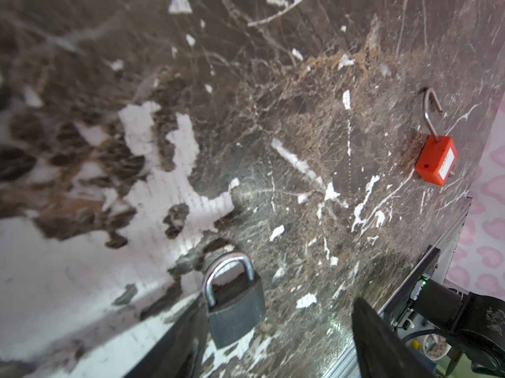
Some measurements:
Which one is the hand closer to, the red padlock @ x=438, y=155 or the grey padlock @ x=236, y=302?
grey padlock
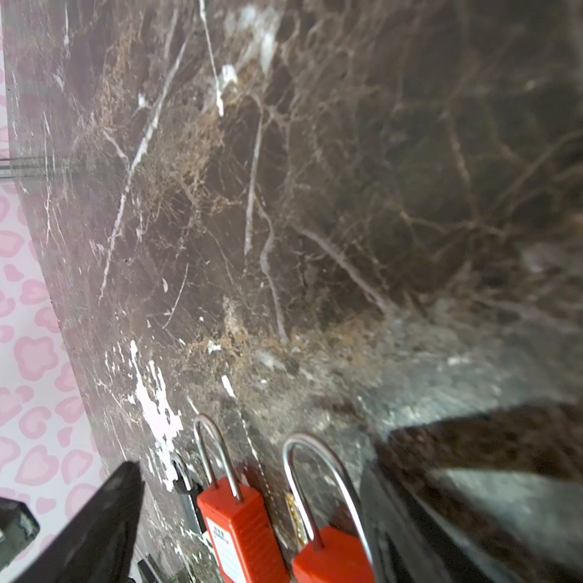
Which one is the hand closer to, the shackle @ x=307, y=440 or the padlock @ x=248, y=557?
shackle
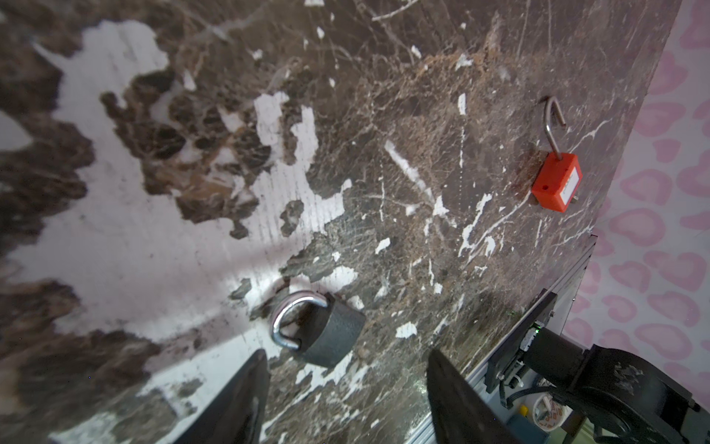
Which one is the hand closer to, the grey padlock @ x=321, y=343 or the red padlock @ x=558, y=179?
grey padlock
